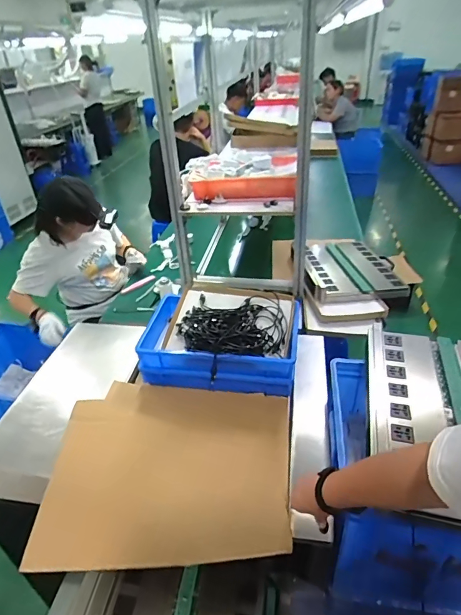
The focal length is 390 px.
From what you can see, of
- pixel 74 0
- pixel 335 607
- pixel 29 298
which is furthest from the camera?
pixel 29 298

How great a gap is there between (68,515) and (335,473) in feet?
1.732

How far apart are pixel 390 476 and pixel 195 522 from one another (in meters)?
0.442

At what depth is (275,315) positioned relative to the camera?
1.163m

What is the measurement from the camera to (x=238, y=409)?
3.319ft

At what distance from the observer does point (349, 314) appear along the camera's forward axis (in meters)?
1.399

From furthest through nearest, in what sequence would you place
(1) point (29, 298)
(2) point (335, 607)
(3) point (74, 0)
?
(1) point (29, 298) → (3) point (74, 0) → (2) point (335, 607)

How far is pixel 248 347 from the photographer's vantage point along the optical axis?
1.035 metres

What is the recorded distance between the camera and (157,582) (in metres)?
0.864

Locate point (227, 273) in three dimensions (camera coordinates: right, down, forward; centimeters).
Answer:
(-1.9, -19.0, 219.0)

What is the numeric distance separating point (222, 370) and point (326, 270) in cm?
74.7

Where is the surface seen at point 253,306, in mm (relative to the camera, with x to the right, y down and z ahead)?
(69, -3, 1180)

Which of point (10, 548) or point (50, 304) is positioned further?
point (50, 304)

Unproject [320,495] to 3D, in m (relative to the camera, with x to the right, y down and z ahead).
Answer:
(0.150, 0.315, 0.657)

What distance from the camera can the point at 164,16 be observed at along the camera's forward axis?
1828 millimetres

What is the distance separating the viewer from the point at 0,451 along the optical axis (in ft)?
2.988

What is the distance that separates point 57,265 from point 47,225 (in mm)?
173

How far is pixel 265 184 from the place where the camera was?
1.377 metres

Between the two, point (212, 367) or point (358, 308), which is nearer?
point (212, 367)

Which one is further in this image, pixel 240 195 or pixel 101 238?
pixel 101 238

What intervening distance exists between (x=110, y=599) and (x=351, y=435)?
2.211ft

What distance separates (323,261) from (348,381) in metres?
0.733

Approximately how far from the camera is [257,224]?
213.1 centimetres
